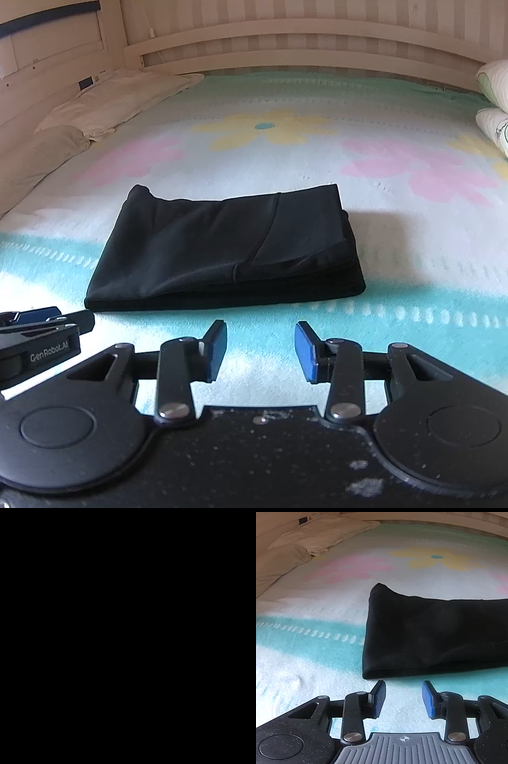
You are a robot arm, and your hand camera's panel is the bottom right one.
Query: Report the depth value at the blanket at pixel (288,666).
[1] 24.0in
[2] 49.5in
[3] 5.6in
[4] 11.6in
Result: [4]
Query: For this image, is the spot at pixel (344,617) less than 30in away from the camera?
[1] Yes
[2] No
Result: [1]
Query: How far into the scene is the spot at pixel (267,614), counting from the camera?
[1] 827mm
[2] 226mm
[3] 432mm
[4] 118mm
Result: [3]
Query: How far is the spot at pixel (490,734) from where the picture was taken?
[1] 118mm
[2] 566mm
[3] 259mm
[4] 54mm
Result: [4]
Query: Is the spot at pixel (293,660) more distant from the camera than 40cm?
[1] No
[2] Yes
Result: [1]
